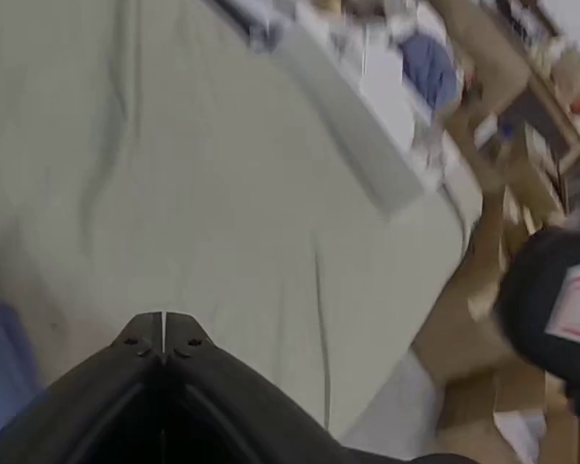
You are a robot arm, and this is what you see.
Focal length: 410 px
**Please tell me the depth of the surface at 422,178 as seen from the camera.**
Roughly 49.1cm.

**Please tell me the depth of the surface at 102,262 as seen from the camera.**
Roughly 24.4cm.

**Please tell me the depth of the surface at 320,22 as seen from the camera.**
Roughly 53.9cm.

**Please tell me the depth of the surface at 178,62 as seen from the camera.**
Roughly 38.1cm.

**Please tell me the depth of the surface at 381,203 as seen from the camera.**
Roughly 51.9cm.

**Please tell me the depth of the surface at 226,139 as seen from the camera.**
Roughly 37.8cm.

